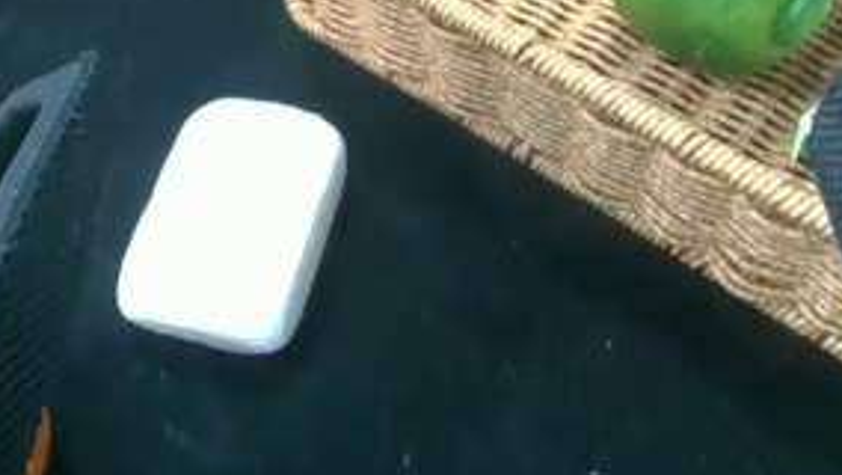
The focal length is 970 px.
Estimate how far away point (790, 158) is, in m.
0.327
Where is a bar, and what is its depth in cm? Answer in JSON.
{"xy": [238, 221], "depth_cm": 32.2}
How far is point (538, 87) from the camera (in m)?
0.302
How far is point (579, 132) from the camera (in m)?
0.303
